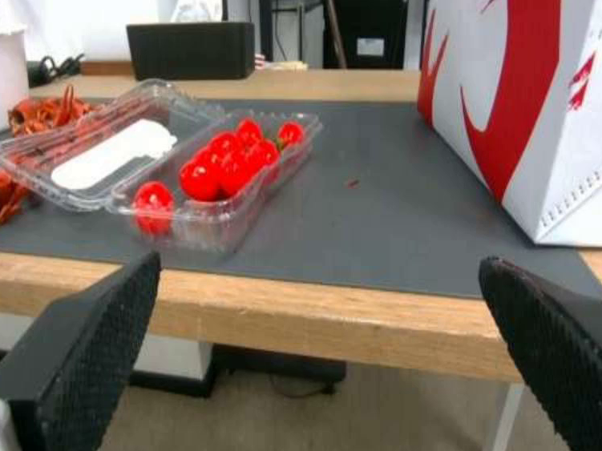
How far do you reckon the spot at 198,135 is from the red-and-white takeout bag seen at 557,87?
About 29 cm
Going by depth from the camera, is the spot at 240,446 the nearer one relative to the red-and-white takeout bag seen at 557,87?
No
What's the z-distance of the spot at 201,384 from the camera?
About 118 cm
